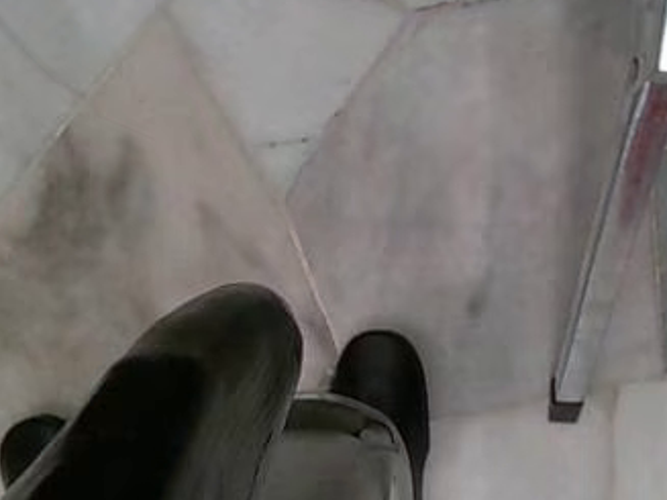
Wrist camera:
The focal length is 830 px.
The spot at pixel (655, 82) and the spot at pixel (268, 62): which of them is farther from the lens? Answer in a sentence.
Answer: The spot at pixel (268, 62) is deeper.
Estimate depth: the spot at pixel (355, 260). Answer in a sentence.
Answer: It's roughly 64.4 cm from the lens.
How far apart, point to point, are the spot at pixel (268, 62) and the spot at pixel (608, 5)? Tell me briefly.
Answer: Just about 26.9 cm.
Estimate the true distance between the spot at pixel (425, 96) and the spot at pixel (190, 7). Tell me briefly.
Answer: ~20.2 cm
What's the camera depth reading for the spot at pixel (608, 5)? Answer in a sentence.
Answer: Its depth is about 62.0 cm.
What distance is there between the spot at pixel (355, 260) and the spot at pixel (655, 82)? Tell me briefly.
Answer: approx 35.3 cm
